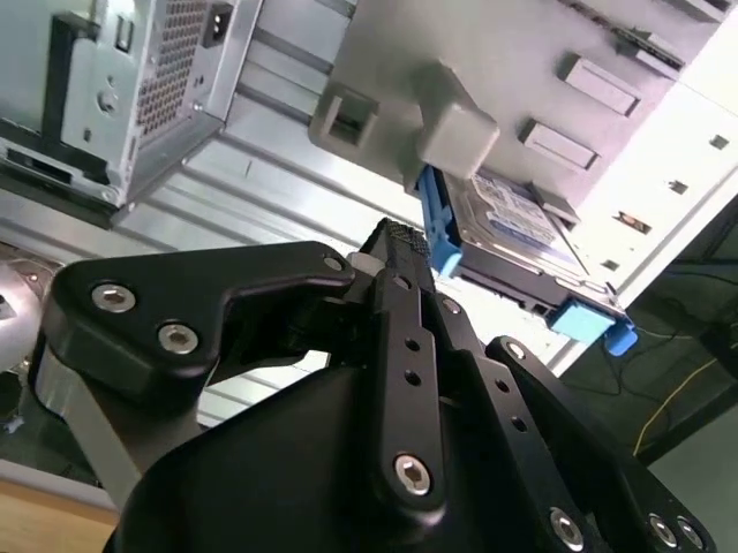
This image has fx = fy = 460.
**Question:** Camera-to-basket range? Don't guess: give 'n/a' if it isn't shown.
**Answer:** n/a

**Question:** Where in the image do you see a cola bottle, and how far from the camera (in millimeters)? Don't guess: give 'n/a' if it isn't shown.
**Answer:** n/a

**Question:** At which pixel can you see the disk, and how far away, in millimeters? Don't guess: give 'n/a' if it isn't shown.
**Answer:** column 507, row 225, 260mm

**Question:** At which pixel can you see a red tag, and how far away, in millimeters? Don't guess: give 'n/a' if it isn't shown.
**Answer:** n/a

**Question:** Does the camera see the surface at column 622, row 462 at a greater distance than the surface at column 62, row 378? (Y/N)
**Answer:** Y.

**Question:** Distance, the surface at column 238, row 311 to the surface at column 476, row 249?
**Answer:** Approx. 152mm.

